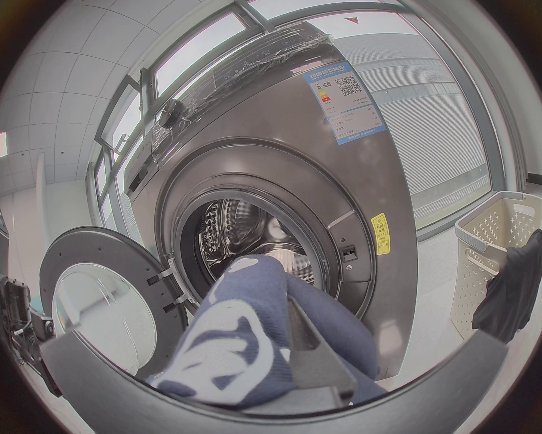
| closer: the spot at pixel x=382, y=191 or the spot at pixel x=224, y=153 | the spot at pixel x=382, y=191 |
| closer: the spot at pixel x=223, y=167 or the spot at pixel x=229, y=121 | the spot at pixel x=229, y=121 |
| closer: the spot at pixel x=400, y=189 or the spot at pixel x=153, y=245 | the spot at pixel x=400, y=189 |
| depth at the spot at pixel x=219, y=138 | 0.200 meters |
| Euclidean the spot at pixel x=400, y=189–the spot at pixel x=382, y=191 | 0.025 meters |
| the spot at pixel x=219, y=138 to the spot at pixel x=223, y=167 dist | 0.045 meters |
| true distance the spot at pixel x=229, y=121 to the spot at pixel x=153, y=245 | 0.364 meters |
